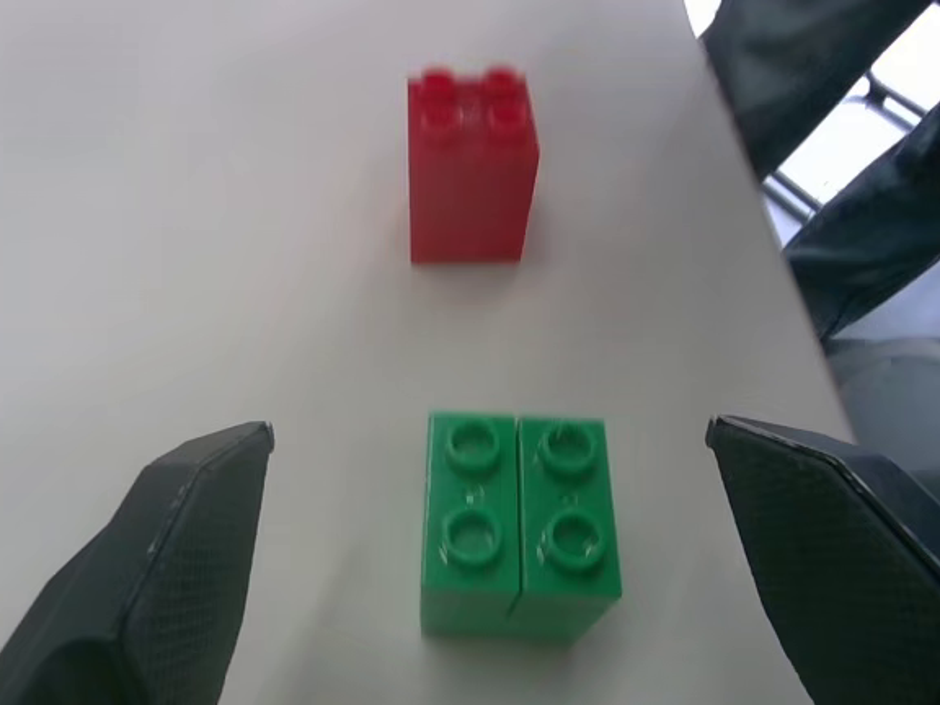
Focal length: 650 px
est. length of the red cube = 4.9 centimeters
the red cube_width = 3.2 centimeters
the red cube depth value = 16.7 centimeters
